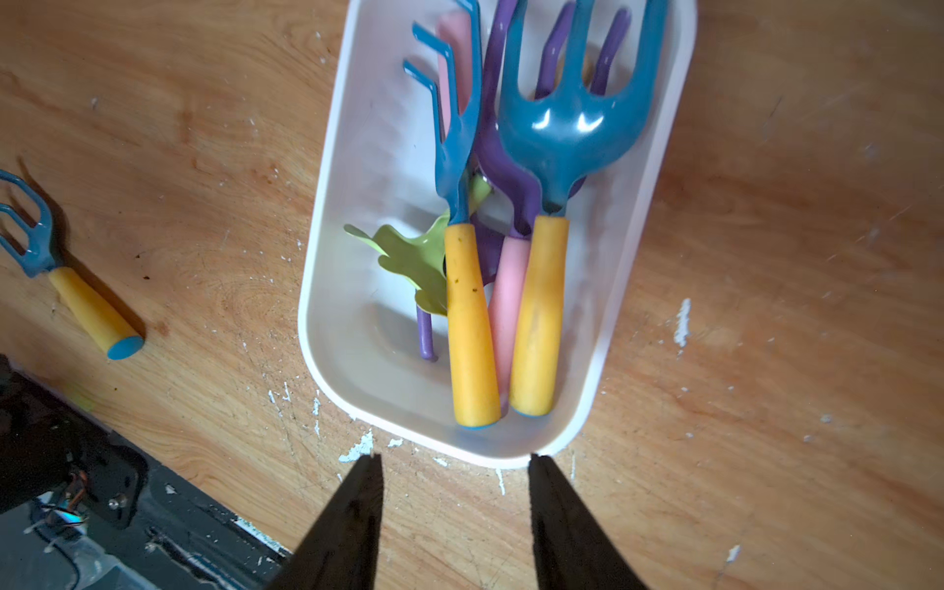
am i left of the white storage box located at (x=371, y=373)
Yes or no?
No.
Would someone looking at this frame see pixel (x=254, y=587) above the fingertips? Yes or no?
No.
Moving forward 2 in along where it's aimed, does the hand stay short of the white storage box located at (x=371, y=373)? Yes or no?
Yes.
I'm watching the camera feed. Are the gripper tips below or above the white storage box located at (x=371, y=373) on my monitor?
Below.
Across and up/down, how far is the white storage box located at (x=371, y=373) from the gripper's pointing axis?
2.4 in to the left, then 2.2 in down.
